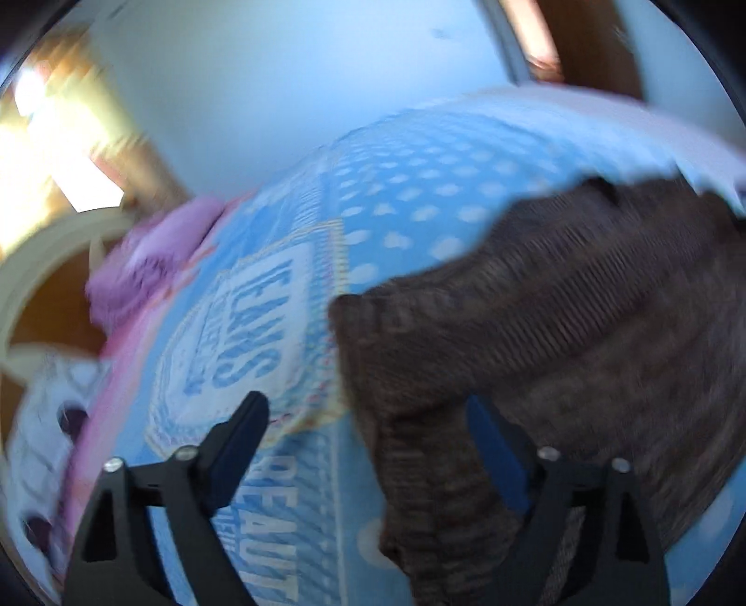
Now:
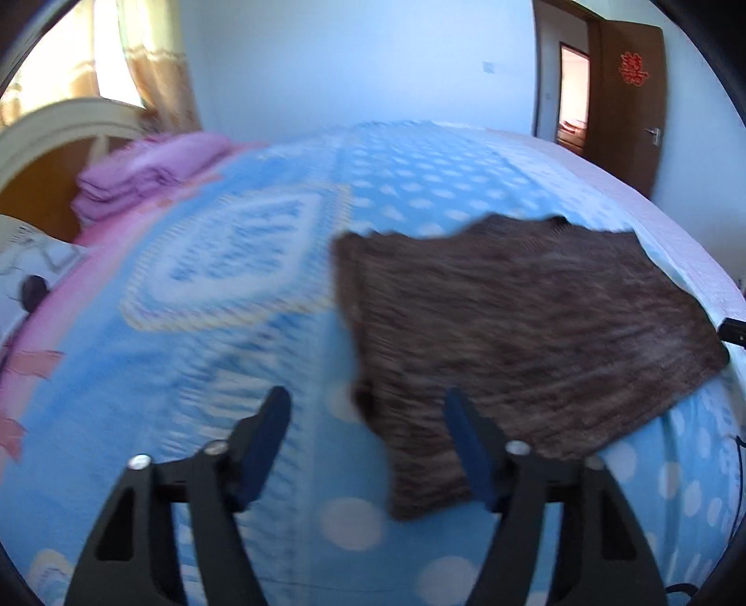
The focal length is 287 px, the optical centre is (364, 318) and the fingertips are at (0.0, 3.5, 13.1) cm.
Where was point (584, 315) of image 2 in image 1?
[671, 328]
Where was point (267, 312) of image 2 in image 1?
[275, 427]
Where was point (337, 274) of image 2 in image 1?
[340, 360]
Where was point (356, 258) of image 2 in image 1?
[354, 337]
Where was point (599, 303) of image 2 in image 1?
[683, 298]
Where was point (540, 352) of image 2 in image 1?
[627, 419]
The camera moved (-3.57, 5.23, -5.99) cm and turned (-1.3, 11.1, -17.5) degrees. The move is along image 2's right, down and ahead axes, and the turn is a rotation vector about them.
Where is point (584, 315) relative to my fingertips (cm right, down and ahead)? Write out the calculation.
Same point in image 1: (671, 328)
Lens distortion: too large to triangulate
Depth ≈ 18.5 cm
Right of the camera ≈ 18.2 cm
Down from the camera ≈ -0.3 cm
From the fingertips = (right, down, depth) − fingertips = (18.2, -0.3, 18.5) − (0.0, 3.5, 13.1) = (18.2, -3.8, 5.4) cm
Is that point where the fingertips would close? no
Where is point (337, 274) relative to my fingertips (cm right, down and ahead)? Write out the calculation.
Same point in image 1: (340, 360)
Lens distortion: small
Corrected for the turn = (340, 360) rotated by (1.3, -11.1, 17.5) degrees = (272, 337)
Shift in x = 272 − 337 = -65 px
Pixels from centre = 272 − 364 = -92 px
Depth = (focal length × move right − pixels from centre × move ahead) / shift = (287 × (-3.57) − (-92) × (-5.99)) / (-65) = (-1024.59 − 551.08) / (-65) = -1575.67 / (-65) = 24.2 cm
Right of the camera = (x − centre x) × depth / focal length = (337 − 364) × 24.2 / 287 = -2.3 cm
Down from the camera = (y − centre y) × depth / focal length = (274 − 318) × 24.2 / 287 = -3.7 cm
From the fingertips = (right, down, depth) − fingertips = (-2.3, -3.7, 24.2) − (0.0, 3.5, 13.1) = (-2.3, -7.2, 11.1) cm
Is that point where the fingertips would close? no
